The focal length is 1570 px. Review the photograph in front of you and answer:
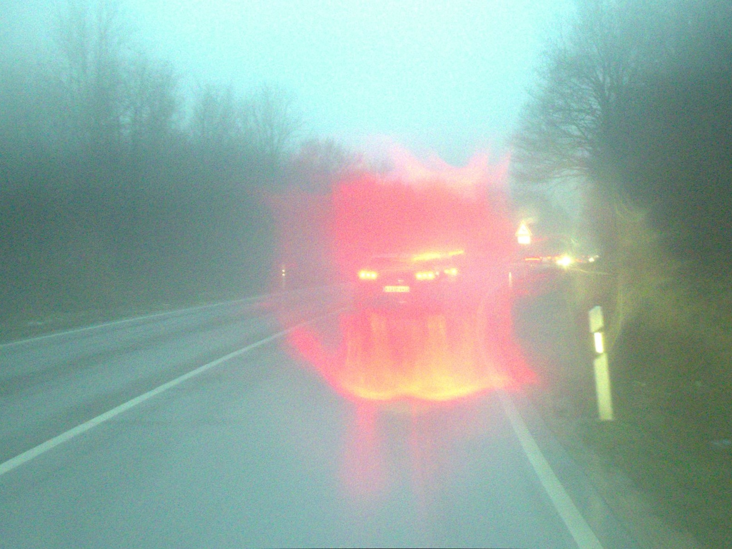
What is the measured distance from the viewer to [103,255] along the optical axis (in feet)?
175

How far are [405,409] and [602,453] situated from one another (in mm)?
17151

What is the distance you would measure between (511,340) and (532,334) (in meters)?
0.21

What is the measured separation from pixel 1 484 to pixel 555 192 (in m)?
68.8

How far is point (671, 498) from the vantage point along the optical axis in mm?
10349

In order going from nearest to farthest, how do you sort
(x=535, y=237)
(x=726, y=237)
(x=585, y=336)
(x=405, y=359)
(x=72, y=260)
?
1. (x=585, y=336)
2. (x=405, y=359)
3. (x=726, y=237)
4. (x=72, y=260)
5. (x=535, y=237)

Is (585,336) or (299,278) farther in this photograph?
(299,278)

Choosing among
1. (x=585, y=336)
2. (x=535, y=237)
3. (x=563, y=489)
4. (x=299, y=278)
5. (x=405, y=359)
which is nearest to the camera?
(x=563, y=489)

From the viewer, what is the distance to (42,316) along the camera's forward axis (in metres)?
46.0

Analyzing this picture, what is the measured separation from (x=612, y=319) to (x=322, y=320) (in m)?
15.6

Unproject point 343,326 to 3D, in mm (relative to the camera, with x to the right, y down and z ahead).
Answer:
(-428, 980, 29823)

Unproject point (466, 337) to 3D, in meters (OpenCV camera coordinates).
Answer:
(1.91, 1.18, 29.78)

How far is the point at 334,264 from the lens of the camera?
29970mm

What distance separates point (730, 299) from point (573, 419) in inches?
582

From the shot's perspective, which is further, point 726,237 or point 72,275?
point 72,275

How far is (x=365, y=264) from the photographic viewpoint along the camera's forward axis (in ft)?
98.3

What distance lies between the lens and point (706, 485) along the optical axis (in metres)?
10.9

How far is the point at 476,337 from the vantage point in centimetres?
2967

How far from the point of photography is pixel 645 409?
14456 mm

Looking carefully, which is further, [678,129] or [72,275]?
[72,275]

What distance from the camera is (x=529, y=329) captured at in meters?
14.5

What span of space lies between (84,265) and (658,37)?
28.4 meters

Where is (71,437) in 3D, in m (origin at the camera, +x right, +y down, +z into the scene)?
(-2.34, 1.29, 12.50)
